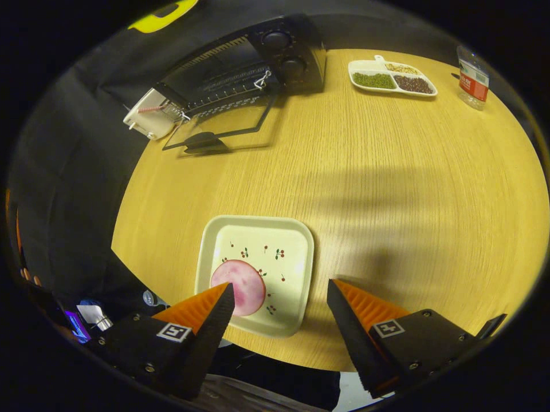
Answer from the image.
- the round wooden bench at (395, 189) / the white toaster at (149, 114) distance: 58.8 centimeters
- estimated depth of the surface at (405, 139): 17.5 centimeters
- closer to camera (the square white plate at (281, 252) vs the white toaster at (149, 114)): the square white plate
- greater camera distance (the round pink slice at (240, 278), the round wooden bench at (395, 189)): the round pink slice
- depth at the surface at (330, 114): 23.6 centimeters
- distant one of the surface at (413, 225), the surface at (369, 149): the surface at (369, 149)
- camera-to-surface at (234, 181) distance: 26.5 centimeters
- the surface at (403, 103) depth (from camera): 18.6 centimeters
